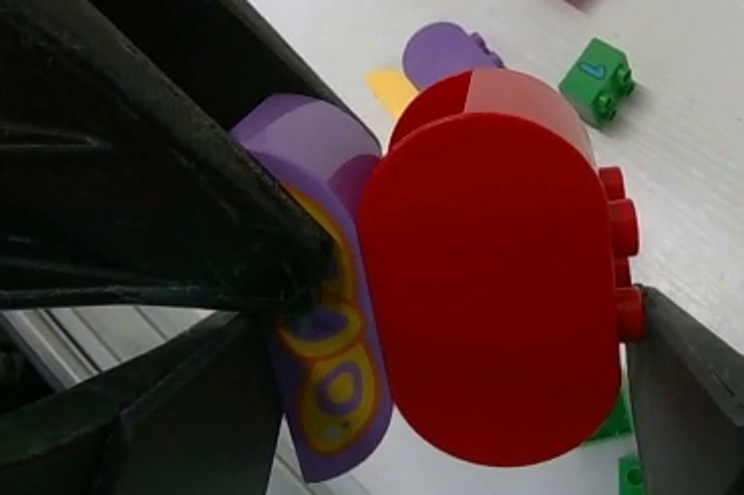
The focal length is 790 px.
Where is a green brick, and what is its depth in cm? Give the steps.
Location: (598, 83)
Edge pixels: (575, 65), (622, 100)
Size in pixels = sqrt((622 - 575)^2 + (100 - 65)^2) = 59 px
Real size ≈ 3.0 cm
Distance from the camera = focal length * real size / size in pixels = 790 * 3.0 / 59 = 40.2 cm
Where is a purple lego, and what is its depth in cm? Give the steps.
Location: (312, 143)
Edge pixels: (298, 98), (362, 460)
Size in pixels = sqrt((362 - 298)^2 + (460 - 98)^2) = 368 px
Real size ≈ 6.4 cm
Distance from the camera = focal length * real size / size in pixels = 790 * 6.4 / 368 = 13.7 cm
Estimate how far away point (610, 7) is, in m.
0.422
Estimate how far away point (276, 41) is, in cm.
14.8
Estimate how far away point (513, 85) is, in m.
0.133
